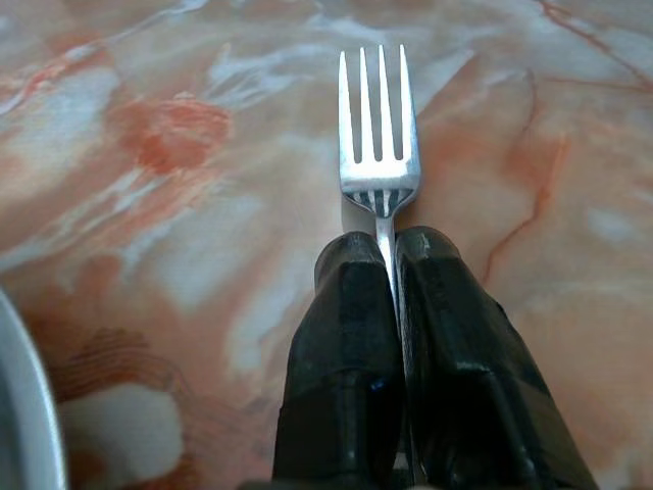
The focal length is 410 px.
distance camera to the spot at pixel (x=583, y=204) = 12.0 cm
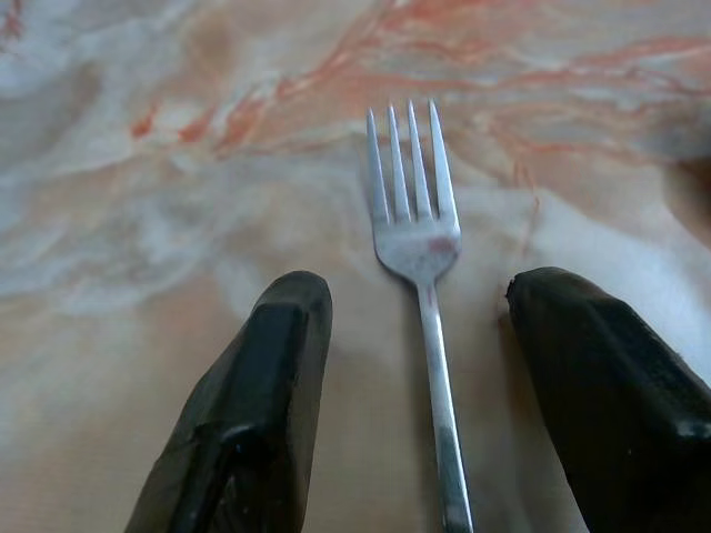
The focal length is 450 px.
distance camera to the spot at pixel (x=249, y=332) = 7.0 cm
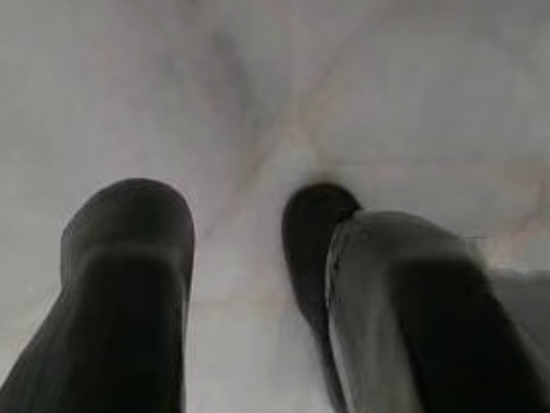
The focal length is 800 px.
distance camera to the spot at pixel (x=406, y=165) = 65.1 cm
